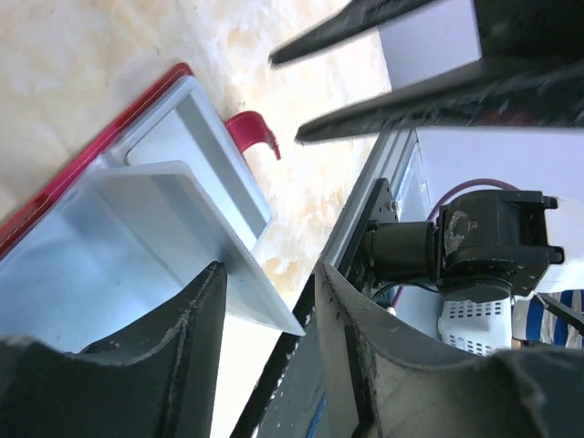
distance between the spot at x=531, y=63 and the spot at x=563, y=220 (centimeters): 26.7
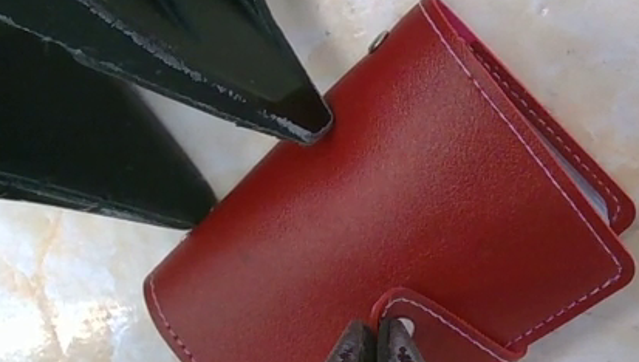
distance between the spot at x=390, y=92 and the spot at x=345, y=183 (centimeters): 2.3
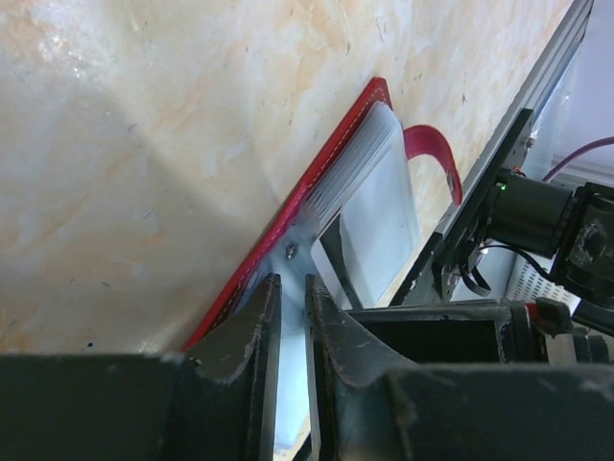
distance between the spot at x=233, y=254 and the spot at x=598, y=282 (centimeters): 29.6
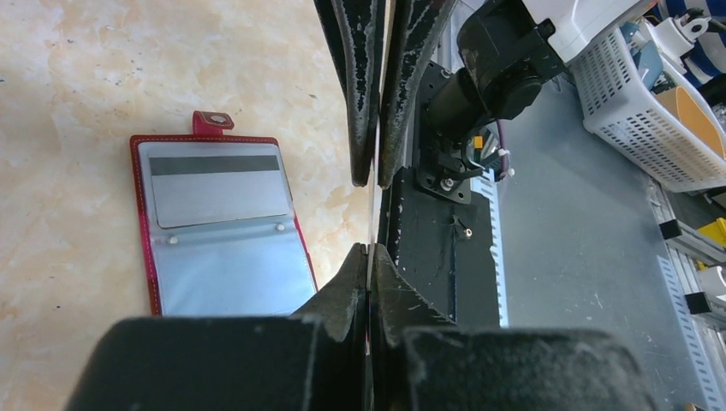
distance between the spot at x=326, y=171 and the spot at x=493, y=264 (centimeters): 19.0
